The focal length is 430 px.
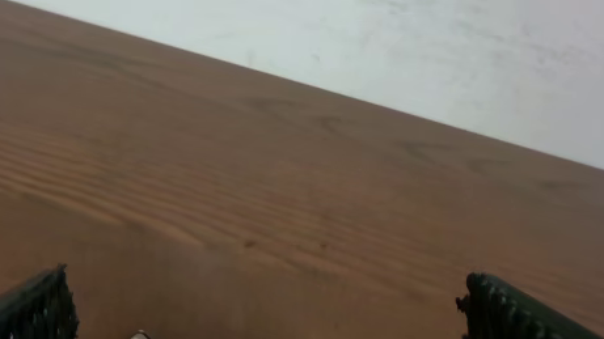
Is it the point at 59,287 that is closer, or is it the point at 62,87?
the point at 59,287

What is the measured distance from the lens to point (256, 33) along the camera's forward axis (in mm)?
574

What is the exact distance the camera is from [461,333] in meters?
0.326

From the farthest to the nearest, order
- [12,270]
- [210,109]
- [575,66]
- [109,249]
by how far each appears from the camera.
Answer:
[575,66]
[210,109]
[109,249]
[12,270]

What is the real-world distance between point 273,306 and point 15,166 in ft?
0.742

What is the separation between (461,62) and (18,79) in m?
0.545

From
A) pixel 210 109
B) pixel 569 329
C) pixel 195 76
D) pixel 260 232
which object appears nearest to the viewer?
pixel 569 329

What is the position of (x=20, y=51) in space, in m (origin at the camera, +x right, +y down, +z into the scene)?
(-0.316, -0.132, 0.452)

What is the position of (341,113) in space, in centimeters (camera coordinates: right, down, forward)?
(5.2, -7.5, 56.8)

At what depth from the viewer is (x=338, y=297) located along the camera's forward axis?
0.317 m

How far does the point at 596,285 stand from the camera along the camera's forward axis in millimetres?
425

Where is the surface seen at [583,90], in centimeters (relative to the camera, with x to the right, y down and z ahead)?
(40.0, -11.2, 61.6)

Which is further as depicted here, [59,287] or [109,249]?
[109,249]

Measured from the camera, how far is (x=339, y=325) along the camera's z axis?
298mm

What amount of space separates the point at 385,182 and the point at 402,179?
0.087 feet

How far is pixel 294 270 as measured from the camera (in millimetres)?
325

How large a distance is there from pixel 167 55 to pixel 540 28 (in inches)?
19.65

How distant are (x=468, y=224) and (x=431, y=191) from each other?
0.167 feet

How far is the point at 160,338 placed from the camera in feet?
0.823

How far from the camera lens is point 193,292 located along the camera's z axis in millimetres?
282

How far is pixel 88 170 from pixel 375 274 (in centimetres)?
24.7

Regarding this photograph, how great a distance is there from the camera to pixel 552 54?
1.931ft

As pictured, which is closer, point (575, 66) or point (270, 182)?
point (270, 182)
